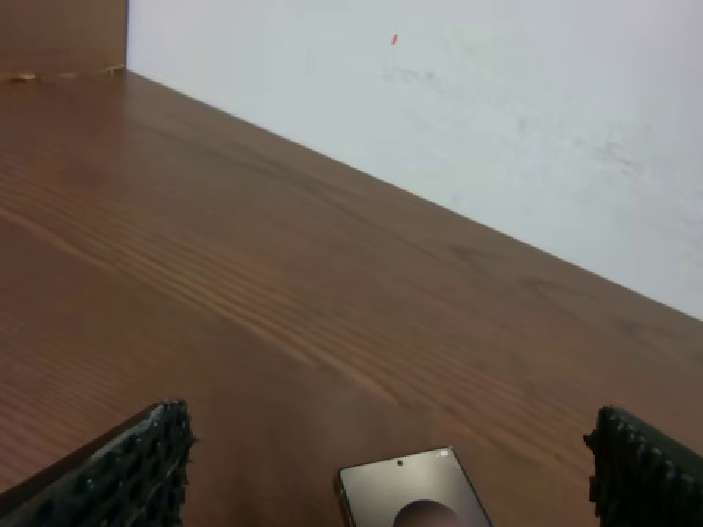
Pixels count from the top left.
- By how much should the gripper move forward to bring its tips level with the phone in metres? A rough figure will do.
- 0.11 meters.
- What vertical correction in the tool frame aligns the tool tip with the phone in metres? A rough figure will do.
- 0.15 meters down.
